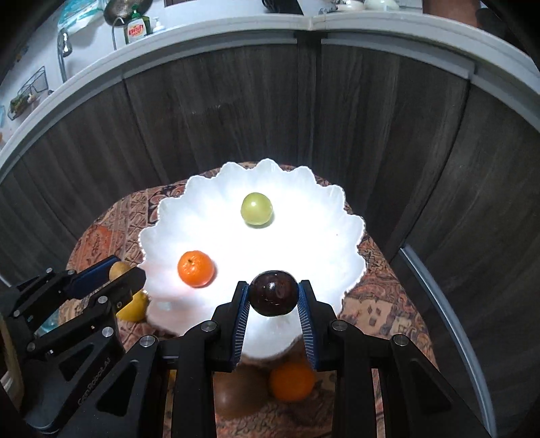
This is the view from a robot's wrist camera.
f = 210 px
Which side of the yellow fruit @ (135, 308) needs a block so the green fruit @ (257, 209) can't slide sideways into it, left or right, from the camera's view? right
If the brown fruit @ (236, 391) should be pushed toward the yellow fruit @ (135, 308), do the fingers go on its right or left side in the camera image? right
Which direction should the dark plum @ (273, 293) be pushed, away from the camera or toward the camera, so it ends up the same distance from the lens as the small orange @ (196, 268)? away from the camera
